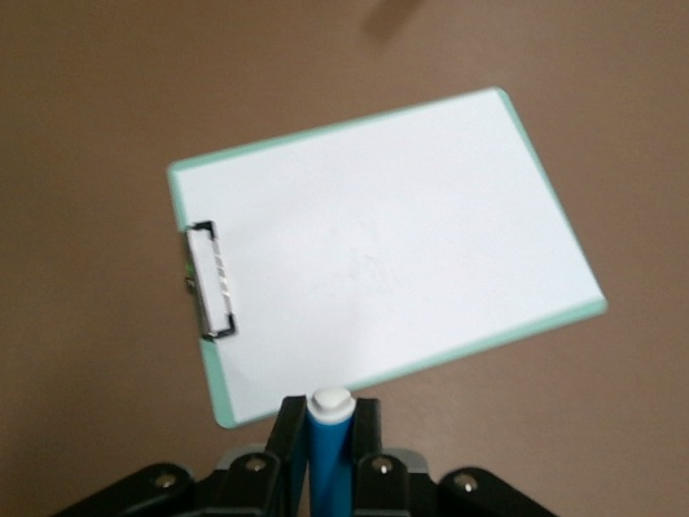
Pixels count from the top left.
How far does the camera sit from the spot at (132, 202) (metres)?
0.419 m
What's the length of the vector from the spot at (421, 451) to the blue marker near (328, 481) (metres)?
0.211 m
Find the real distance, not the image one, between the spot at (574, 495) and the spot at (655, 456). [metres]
0.069 m
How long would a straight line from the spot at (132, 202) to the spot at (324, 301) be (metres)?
0.180 m
